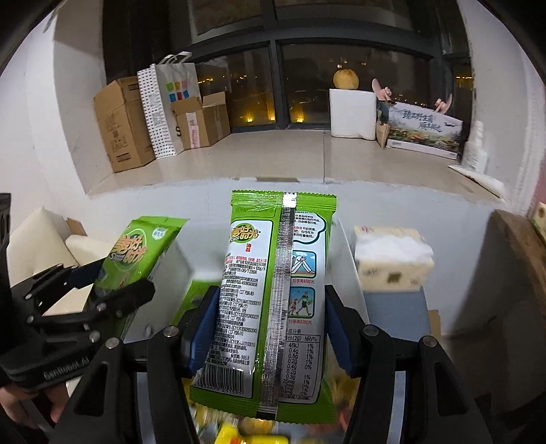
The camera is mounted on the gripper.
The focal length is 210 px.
What's the 3D distance the surface at [266, 108] to the surface at [427, 297]? Answer in cm.
97.5 centimeters
How far off is the surface at [266, 108] from whoever took this picture? Answer in cm.
81.3 centimeters
How far from the camera would you say the surface at [289, 241] is? Answer in cm.
12.1 centimeters
How far away from the viewer does the surface at [195, 209] sit? Answer in cm.
51.3 centimeters
How far apart, point to point, are the surface at [360, 84] and the surface at [195, 209]? Answer in cm.
80.3 centimeters
Is the surface at [189, 375] nearer to the camera than the surface at [427, 297], or the other way round?
The surface at [189, 375]
Estimate how far from the lens the surface at [298, 139] is. Answer in cm.
66.1 centimeters
how far away is the surface at [360, 84] from the camera in this shot
Answer in cm.
63.7 centimeters
